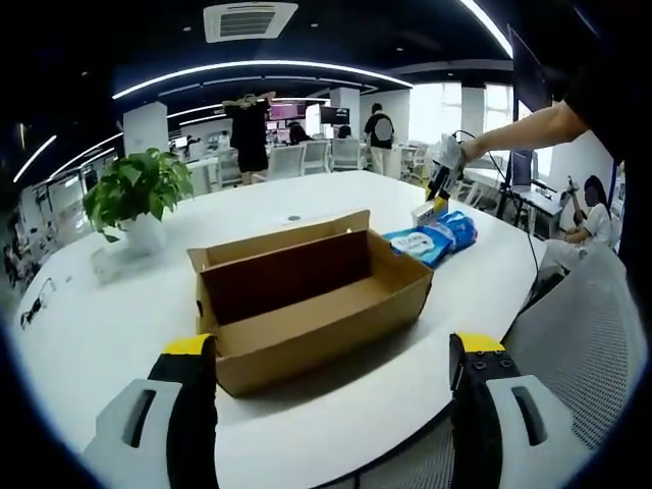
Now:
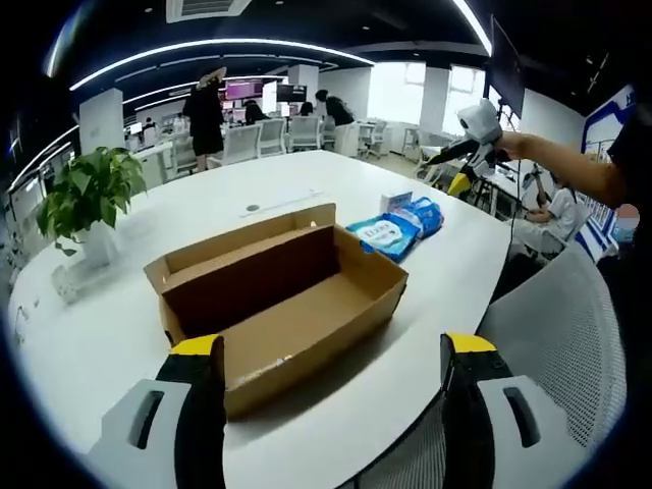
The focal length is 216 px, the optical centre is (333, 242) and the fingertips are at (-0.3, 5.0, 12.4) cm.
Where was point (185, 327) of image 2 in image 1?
[217, 310]
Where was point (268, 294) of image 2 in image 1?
[301, 289]
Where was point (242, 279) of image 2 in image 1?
[278, 270]
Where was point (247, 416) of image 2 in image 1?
[259, 393]
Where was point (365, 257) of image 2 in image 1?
[394, 259]
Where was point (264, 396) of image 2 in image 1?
[280, 375]
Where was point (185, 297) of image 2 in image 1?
[222, 280]
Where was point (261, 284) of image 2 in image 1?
[295, 278]
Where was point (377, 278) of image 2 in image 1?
[405, 279]
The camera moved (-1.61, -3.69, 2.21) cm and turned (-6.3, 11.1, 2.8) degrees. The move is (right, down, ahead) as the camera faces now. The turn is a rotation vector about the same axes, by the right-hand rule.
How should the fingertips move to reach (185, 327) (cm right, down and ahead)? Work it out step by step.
Same point in image 1: (217, 310)
Lens distortion: too large to triangulate
Depth by eye ~ 23.1 cm
Right of the camera ~ -20.6 cm
Down from the camera ~ 11.9 cm
Offset = (right, down, depth) - fingertips = (-20.6, 11.9, 23.1) - (-0.3, 5.0, 12.4) = (-20.3, 6.9, 10.7) cm
Between the fingers? no
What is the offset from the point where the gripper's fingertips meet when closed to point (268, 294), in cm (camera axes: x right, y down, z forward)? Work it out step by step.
Same point in image 1: (301, 289)
Lens distortion: too large to triangulate
Depth by eye ~ 31.5 cm
Right of the camera ~ -10.1 cm
Down from the camera ~ 8.1 cm
Offset = (right, down, depth) - fingertips = (-10.1, 8.1, 31.5) - (-0.3, 5.0, 12.4) = (-9.8, 3.1, 19.1) cm
Between the fingers? no
